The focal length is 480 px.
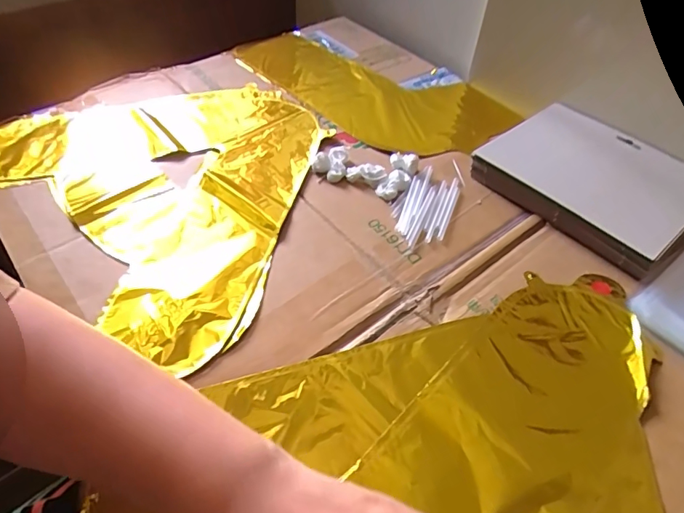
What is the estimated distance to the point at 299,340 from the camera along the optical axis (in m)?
0.378

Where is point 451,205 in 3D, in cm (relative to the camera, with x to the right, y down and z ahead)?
(11.3, -5.3, 50.1)

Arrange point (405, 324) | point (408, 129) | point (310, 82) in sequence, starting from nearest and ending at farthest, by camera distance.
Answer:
point (405, 324) < point (408, 129) < point (310, 82)

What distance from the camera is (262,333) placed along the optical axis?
379 millimetres

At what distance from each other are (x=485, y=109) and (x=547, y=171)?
0.823 feet

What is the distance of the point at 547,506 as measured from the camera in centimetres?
30.6

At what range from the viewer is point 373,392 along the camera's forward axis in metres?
0.351

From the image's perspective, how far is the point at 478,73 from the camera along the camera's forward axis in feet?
2.241

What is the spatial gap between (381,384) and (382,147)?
1.013 feet

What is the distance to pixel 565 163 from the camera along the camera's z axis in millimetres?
552

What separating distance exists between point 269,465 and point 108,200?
33.5 cm

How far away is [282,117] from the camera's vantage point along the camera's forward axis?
57.4cm

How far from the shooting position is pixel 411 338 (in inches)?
15.21

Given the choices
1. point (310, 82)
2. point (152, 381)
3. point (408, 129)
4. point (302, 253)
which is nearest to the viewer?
point (152, 381)

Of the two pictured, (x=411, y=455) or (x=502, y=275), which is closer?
(x=411, y=455)

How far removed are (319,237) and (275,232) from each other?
4.2 cm

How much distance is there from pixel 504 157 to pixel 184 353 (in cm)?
39.2

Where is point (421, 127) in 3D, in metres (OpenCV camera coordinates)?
(0.098, -0.161, 0.606)

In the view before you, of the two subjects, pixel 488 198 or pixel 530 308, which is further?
pixel 488 198

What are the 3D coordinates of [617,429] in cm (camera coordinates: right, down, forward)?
(19.2, 12.0, 34.3)

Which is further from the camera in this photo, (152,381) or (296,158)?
(296,158)

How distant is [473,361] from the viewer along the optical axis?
1.232 ft

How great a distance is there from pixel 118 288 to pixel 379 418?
232 millimetres
